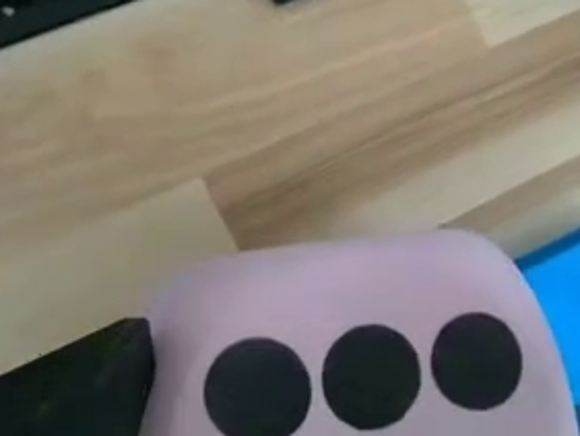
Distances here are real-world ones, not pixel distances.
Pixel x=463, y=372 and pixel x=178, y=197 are 102mm apart.
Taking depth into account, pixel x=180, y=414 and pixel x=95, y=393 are 21mm apart.
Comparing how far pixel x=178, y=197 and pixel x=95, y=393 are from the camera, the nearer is pixel x=95, y=393.
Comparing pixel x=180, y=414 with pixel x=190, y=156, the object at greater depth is pixel x=190, y=156.
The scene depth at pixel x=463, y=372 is 111mm.
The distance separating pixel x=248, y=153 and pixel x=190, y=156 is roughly 16mm.
